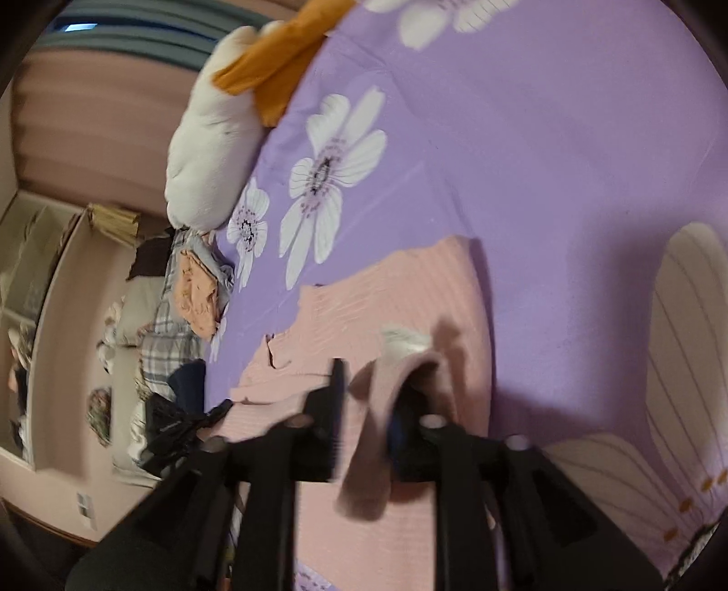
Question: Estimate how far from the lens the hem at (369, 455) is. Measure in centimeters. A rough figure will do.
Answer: ~9 cm

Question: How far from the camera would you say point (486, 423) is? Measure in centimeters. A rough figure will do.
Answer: ~10 cm

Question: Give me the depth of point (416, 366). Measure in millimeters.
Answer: ~106 mm

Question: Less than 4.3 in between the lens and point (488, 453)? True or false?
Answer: true

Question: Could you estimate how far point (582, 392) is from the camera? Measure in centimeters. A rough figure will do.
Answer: ~8 cm

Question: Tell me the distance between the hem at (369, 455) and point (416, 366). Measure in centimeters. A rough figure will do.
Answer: ~4 cm

